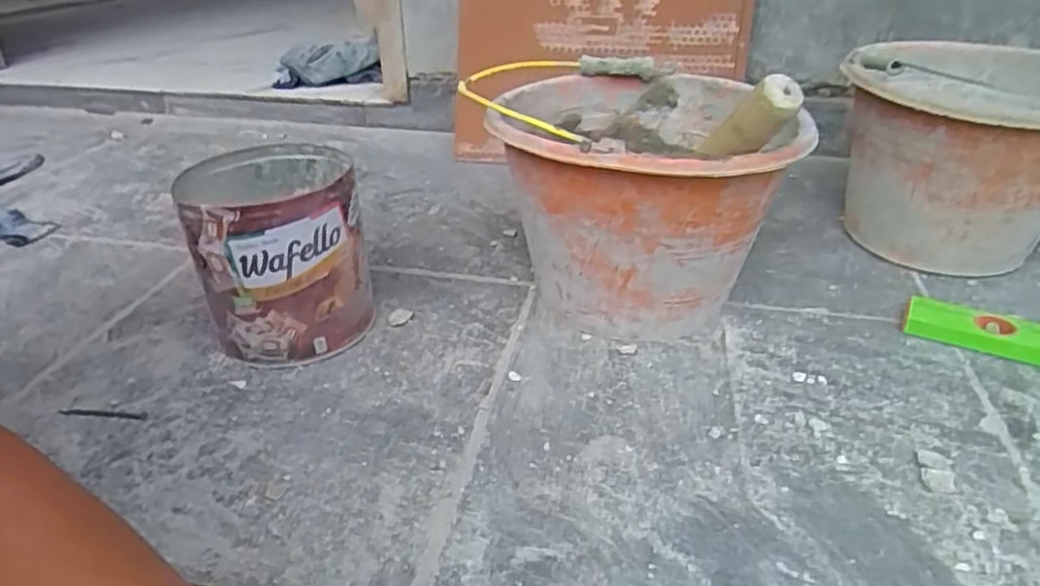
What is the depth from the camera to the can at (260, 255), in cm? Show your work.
Edge pixels: (255, 146), (299, 363)
Physical span across the line of sight ≈ 20.7 cm
Apparent span = √((299 - 255)² + (363 - 146)²) = 221 px
Focal length ≈ 680 px
Depth = focal length × physical span / apparent span = 680 × 20.7 / 221 = 63.7 cm
